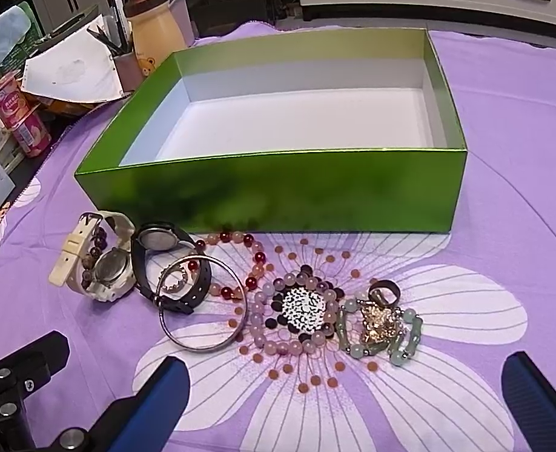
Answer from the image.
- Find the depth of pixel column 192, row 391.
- 20.8 centimetres
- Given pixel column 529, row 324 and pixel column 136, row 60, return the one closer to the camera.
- pixel column 529, row 324
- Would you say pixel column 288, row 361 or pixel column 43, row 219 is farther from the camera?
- pixel column 43, row 219
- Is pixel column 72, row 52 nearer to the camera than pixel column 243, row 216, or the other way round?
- pixel column 243, row 216
